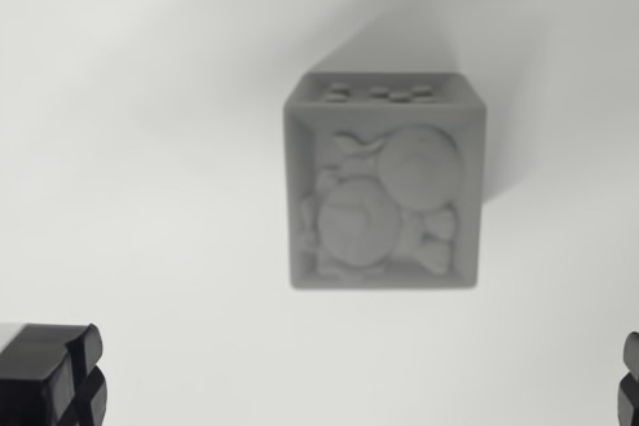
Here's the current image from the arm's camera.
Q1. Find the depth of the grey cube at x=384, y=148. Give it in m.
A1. 0.177 m

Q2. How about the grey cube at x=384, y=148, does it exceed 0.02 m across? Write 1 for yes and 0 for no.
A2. 1

